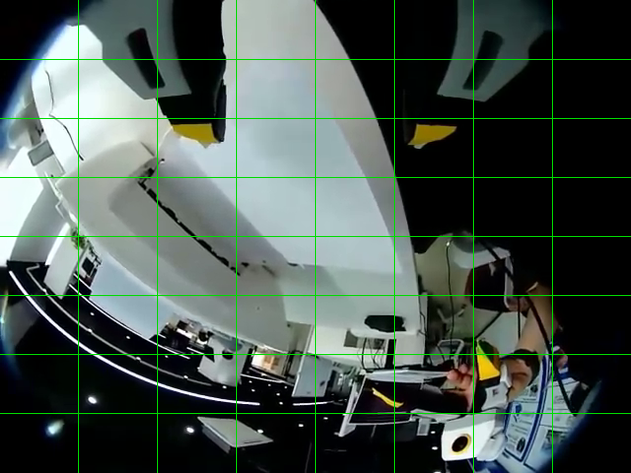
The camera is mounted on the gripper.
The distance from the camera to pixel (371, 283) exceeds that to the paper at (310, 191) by 0.175 m.
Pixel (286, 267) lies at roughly 0.367 m from the camera.
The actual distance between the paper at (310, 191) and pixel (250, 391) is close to 5.978 m.
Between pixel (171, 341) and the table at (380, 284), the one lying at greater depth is pixel (171, 341).
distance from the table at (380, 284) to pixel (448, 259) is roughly 1.389 m
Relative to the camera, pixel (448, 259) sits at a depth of 1.365 m.
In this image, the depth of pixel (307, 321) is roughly 0.686 m.
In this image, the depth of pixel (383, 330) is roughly 0.480 m.
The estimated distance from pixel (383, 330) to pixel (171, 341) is 3.790 m.
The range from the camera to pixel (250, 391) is 4.109 m.
